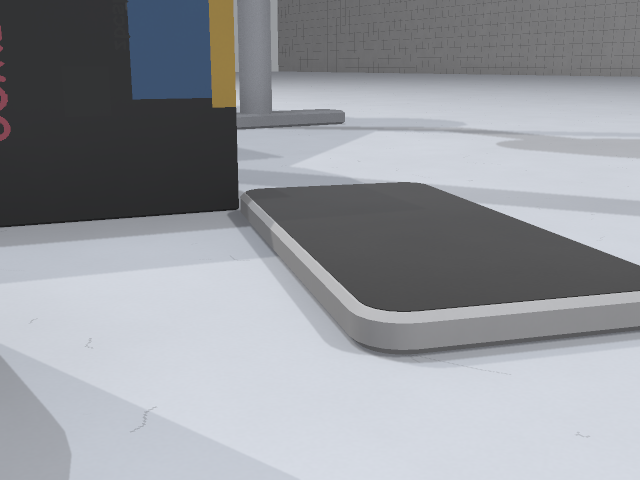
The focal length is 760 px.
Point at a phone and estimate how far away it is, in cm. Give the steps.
Location: (440, 268)
Endpoints: (295, 273), (620, 258)
Span in pixels = √((620 − 295)² + (273 − 258)²) = 325 px
Physical span ≈ 7.5 cm
Distance from the camera = focal length × physical span / span in pixels = 760 × 7.5 / 325 = 17.5 cm
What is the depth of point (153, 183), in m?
0.262
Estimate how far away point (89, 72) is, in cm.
24.7
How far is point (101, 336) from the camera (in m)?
0.148
